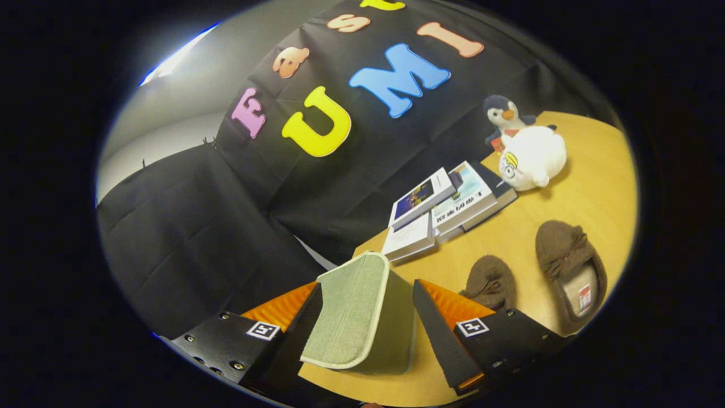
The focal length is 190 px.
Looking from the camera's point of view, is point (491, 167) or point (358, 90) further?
point (358, 90)

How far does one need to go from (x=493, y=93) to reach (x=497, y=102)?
1.037ft

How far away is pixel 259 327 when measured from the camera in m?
0.064

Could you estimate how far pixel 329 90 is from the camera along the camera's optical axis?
26.12 inches

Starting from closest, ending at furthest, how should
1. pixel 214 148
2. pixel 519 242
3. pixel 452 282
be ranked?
pixel 519 242 < pixel 452 282 < pixel 214 148

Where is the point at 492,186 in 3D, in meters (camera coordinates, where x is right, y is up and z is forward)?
(0.323, 0.074, 0.398)

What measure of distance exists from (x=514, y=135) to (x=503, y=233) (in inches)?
11.38

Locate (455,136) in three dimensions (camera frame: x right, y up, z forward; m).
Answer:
(0.367, 0.356, 0.651)

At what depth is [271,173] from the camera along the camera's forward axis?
94.9cm

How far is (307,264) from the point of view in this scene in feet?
3.352

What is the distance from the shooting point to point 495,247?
307 mm

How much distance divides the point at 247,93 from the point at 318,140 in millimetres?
680

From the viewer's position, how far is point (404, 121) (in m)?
0.678

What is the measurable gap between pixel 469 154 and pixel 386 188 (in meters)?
0.418

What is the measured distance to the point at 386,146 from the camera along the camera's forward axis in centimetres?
75.3

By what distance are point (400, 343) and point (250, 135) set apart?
125.0cm

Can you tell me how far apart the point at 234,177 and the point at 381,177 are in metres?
0.916

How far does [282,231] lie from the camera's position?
103.5 centimetres

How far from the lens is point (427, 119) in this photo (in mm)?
648

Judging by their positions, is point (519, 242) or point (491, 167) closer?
point (519, 242)

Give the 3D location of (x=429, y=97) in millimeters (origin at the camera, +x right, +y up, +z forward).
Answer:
(251, 530, 588)

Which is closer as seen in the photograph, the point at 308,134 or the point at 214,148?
the point at 308,134

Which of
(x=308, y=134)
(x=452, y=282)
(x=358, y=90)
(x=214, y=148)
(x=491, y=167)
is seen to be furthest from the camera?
(x=214, y=148)
